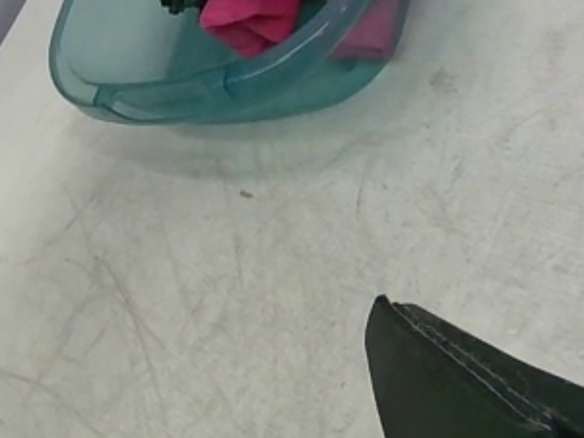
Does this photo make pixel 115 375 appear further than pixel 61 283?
No

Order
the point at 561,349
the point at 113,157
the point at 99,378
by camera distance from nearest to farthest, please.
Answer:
1. the point at 561,349
2. the point at 99,378
3. the point at 113,157

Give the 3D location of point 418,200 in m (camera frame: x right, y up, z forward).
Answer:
(0.063, 0.009, 0.407)

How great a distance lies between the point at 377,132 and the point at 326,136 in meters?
0.032

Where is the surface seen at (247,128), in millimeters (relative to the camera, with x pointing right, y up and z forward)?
(-30, 58, 494)

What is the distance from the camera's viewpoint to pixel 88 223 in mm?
538

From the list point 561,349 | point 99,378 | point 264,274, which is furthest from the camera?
point 99,378

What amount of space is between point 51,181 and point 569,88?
376mm

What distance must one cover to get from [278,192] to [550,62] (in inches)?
6.24

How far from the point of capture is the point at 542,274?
35.8 centimetres

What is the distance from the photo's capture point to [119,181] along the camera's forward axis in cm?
53.8

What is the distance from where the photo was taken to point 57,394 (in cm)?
48.1

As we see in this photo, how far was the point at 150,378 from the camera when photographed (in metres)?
0.447

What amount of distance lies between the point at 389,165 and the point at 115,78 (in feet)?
0.701

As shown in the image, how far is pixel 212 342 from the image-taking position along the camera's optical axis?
435 mm

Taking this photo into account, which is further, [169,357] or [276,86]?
[169,357]

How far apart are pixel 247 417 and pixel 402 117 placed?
18.3cm

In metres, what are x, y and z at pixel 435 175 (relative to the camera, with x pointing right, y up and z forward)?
(0.072, 0.022, 0.408)

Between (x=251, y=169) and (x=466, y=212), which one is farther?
(x=251, y=169)

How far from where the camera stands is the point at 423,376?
0.124 meters

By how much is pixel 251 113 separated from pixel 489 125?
0.466ft

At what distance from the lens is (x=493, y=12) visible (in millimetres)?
433

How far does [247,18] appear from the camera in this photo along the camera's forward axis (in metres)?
0.450
